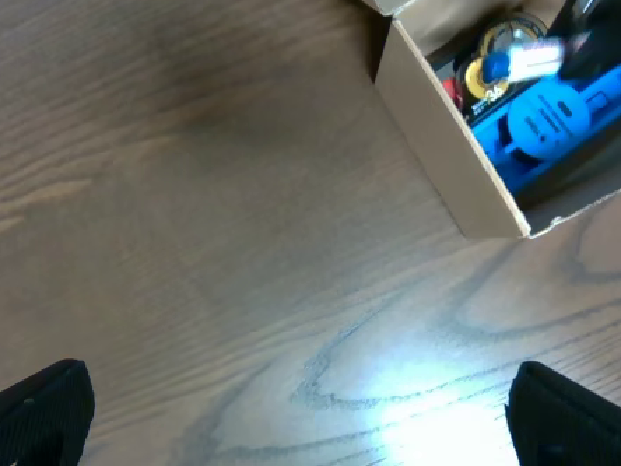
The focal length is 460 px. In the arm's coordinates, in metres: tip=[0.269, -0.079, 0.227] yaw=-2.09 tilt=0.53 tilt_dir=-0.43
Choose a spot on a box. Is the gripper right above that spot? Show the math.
Box: pixel (434, 3)
Going straight down, the gripper lands at: (310, 297)
Offset right in the picture ≈ 0.068 m
Offset up in the picture ≈ 0.169 m
Picture right, in the arm's axes = (cos(yaw), sin(yaw)) = (cos(-2.09), sin(-2.09)) = (-0.496, -0.868)
Picture up, in the arm's axes = (-sin(yaw), cos(yaw)) = (0.868, -0.496)
Move = offset right × picture right + offset up × picture up = 0.068 × (-0.496, -0.868) + 0.169 × (0.868, -0.496) = (0.113, -0.143) m
New position = tip + move = (0.269, -0.079) + (0.113, -0.143) = (0.382, -0.222) m
Distance to move = √(0.113² + (-0.143)²) = 0.182 m
Lined up (within 0.02 m)? 0.182 ≥ 0.02, so no
